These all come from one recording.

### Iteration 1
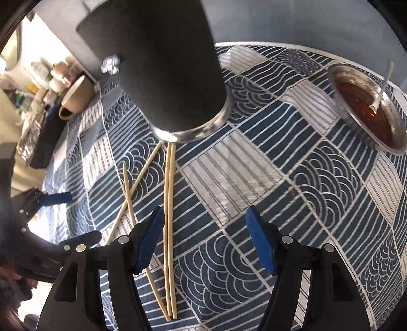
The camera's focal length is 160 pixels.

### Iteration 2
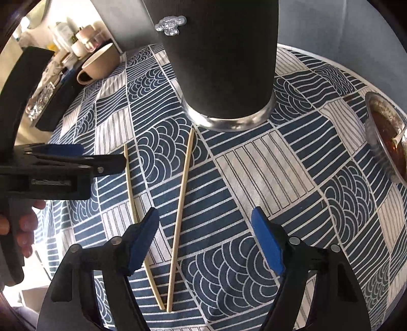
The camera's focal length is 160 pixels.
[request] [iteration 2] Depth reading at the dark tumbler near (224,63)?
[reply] About 9.4 cm
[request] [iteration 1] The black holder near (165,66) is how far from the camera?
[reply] About 9.5 cm
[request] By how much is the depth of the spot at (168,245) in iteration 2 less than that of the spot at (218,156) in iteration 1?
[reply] 2.9 cm
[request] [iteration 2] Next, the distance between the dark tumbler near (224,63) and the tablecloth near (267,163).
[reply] About 9.6 cm
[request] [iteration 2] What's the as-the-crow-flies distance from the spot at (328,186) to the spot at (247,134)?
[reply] About 10.3 cm
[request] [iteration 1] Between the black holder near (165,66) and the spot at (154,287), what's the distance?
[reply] About 20.3 cm
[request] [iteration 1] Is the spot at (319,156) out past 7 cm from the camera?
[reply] Yes
